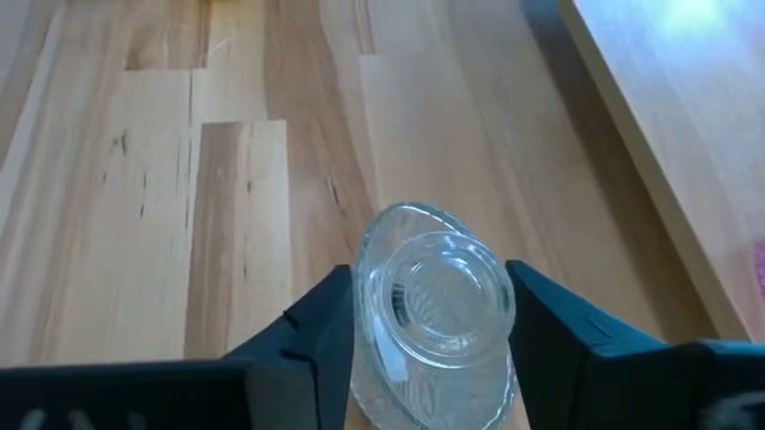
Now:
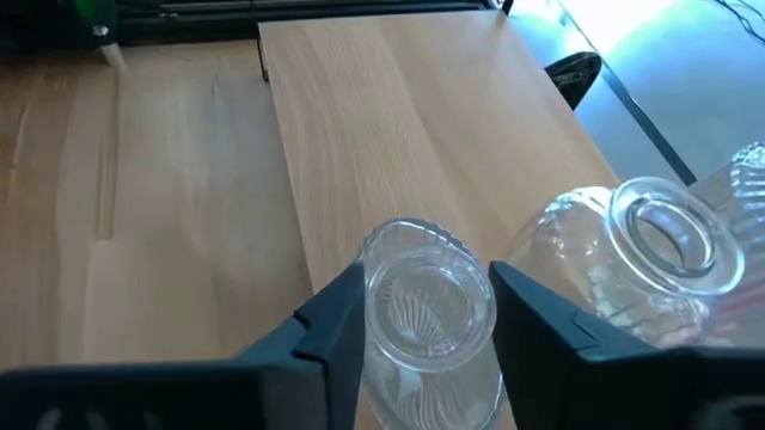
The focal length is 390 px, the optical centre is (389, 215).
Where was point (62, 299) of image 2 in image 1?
[344, 95]
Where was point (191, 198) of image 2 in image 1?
[438, 32]
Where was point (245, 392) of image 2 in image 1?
on the gripper
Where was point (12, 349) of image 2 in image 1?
[314, 126]
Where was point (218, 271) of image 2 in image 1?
[475, 93]
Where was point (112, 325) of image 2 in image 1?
[391, 121]
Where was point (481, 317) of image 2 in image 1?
moved
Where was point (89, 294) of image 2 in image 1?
[366, 95]
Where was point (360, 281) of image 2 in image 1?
on the gripper
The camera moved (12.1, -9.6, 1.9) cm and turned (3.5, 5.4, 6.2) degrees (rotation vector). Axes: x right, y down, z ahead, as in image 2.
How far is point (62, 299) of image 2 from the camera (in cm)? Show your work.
In image 1: (344, 95)
Lens distortion: small
With the camera's turn undone = (344, 95) rotated by (-3.5, -5.4, -6.2) degrees = (296, 126)
Parallax in x = 296 − 62 = 234 px
Pixels from centre = 296 − 389 = -93 px
Depth = (focal length × move right − pixels from centre × move ahead) / parallax = (390 × 12.1 − (-93) × 1.9) / 234 = (4719 − (-176.7)) / 234 = 4895.7 / 234 = 20.9 cm
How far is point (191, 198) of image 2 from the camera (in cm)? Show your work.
In image 1: (438, 32)
Lens distortion: small
With the camera's turn undone = (438, 32) rotated by (-3.5, -5.4, -6.2) degrees = (382, 59)
Parallax in x = 382 − 191 = 191 px
Pixels from centre = 382 − 389 = -7 px
Depth = (focal length × move right − pixels from centre × move ahead) / parallax = (390 × 12.1 − (-7) × 1.9) / 191 = (4719 − (-13.3)) / 191 = 4732.3 / 191 = 24.8 cm
